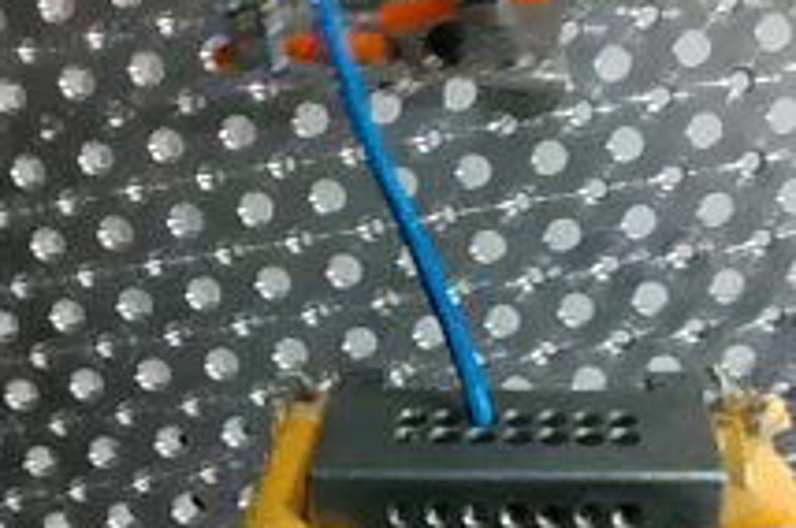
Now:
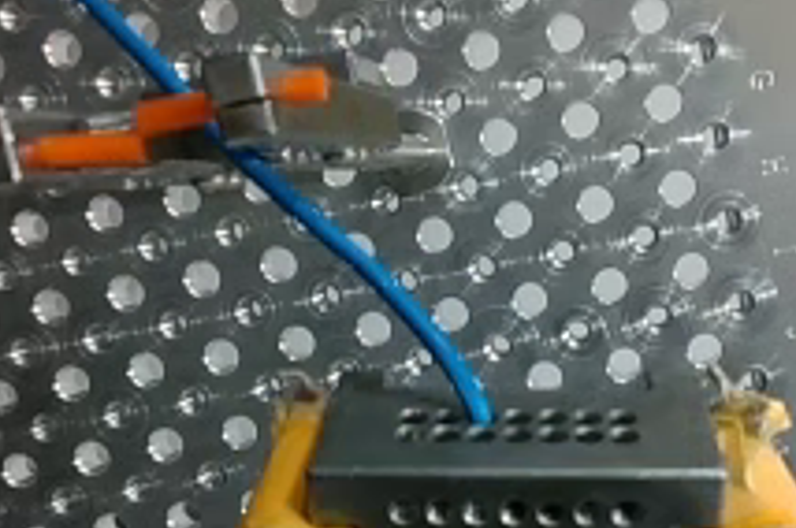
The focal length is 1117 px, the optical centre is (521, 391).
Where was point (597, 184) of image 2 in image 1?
[707, 110]
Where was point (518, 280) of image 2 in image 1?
[629, 203]
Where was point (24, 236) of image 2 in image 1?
[166, 151]
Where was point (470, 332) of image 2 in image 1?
[581, 252]
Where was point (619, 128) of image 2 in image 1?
[730, 56]
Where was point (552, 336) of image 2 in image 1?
[659, 256]
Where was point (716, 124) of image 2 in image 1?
out of view
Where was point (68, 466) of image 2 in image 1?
[201, 370]
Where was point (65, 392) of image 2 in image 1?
[200, 300]
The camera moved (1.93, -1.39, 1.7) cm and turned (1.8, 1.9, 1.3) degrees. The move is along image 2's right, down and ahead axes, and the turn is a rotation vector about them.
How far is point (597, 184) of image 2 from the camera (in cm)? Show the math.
Same point in image 1: (707, 110)
Lens distortion: small
Corrected for the turn = (707, 110) rotated by (-1.8, -1.9, -1.3) degrees = (662, 145)
Shift in x = 662 - 597 = 65 px
Pixels from centre = 662 - 521 = 141 px
Depth = (focal length × move right - pixels from centre × move ahead) / shift = (1117 × 1.93 - 141 × 1.7) / 65 = (2155.81 - 239.7) / 65 = 1916.11 / 65 = 29.5 cm
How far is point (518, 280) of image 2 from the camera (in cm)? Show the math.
Same point in image 1: (629, 203)
Lens distortion: small
Corrected for the turn = (629, 203) rotated by (-1.8, -1.9, -1.3) degrees = (587, 237)
Shift in x = 587 - 518 = 69 px
Pixels from centre = 587 - 521 = 66 px
Depth = (focal length × move right - pixels from centre × move ahead) / shift = (1117 × 1.93 - 66 × 1.7) / 69 = (2155.81 - 112.2) / 69 = 2043.61 / 69 = 29.6 cm
